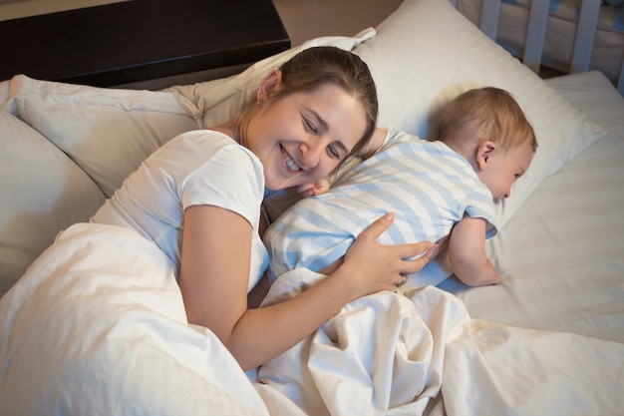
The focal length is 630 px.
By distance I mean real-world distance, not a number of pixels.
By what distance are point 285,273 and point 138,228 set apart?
0.27 metres

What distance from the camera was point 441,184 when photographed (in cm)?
129

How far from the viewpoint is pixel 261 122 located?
1135mm

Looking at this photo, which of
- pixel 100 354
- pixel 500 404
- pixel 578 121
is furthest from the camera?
pixel 578 121

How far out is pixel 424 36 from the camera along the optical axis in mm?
1576

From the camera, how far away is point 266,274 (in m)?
1.25

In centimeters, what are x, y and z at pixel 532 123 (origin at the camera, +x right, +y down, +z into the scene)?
(54, -21, 156)

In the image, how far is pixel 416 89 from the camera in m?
1.50

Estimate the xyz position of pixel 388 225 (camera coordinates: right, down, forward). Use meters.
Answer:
(0.14, 0.03, 1.20)

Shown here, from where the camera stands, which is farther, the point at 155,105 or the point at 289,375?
the point at 155,105

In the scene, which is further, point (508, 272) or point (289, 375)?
point (508, 272)

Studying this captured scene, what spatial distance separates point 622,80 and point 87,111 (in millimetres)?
1591

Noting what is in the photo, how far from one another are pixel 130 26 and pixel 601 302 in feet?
4.61

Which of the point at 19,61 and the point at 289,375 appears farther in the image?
the point at 19,61

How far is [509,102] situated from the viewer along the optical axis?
4.70ft

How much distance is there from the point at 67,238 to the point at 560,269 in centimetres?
99

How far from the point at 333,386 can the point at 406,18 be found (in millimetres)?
1018

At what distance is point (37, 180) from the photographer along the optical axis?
1232 mm

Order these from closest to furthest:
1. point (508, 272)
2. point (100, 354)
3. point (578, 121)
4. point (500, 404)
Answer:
point (100, 354), point (500, 404), point (508, 272), point (578, 121)

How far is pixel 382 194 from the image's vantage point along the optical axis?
1248 millimetres

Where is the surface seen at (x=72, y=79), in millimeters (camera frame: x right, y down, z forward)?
(-608, -326, 1602)

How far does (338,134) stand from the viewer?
112cm

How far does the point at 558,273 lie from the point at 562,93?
0.70m
